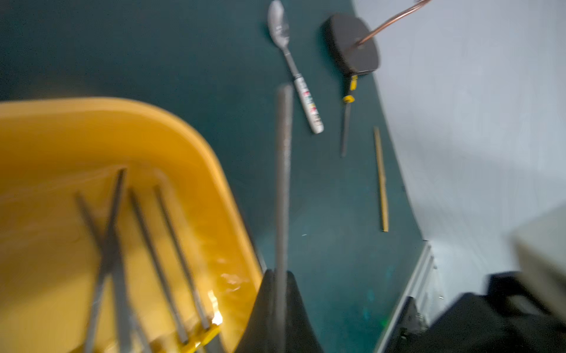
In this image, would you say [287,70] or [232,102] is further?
[287,70]

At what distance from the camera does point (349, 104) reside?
0.39m

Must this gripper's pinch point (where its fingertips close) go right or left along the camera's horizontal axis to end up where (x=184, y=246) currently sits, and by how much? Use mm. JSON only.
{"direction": "left", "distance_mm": 79}

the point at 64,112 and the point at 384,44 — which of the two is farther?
the point at 384,44

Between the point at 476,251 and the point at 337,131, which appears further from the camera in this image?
the point at 476,251

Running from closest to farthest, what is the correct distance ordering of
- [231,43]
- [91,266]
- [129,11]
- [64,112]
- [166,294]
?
[64,112]
[91,266]
[166,294]
[129,11]
[231,43]

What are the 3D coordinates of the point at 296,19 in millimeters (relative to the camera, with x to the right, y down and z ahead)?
(25, -240, 330)

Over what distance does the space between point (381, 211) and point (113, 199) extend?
1.372 feet

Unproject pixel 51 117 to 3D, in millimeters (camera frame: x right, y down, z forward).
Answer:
(-99, -22, 85)

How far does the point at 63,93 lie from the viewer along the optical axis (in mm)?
136

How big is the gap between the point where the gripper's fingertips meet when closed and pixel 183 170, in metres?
0.10

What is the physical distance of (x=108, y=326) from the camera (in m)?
0.13

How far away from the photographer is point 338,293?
10.87 inches

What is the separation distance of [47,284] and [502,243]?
2.376 feet

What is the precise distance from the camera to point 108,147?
0.12m

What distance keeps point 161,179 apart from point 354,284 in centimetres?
29.7

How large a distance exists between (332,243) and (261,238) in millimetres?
126

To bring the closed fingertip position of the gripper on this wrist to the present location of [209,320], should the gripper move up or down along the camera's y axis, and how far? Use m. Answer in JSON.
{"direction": "down", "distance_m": 0.063}

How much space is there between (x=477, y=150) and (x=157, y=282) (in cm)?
59.9

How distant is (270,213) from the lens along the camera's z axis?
0.23 meters

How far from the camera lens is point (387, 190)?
0.44 m

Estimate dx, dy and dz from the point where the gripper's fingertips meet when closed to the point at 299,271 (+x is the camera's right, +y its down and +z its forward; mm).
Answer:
(21, 61, 141)

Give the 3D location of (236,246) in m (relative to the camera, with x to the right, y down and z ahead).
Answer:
(-0.030, 0.046, 0.134)

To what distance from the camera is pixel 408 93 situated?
0.48 m

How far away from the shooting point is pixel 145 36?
0.18m

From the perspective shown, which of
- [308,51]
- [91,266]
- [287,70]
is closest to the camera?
[91,266]

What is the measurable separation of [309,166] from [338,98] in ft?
0.53
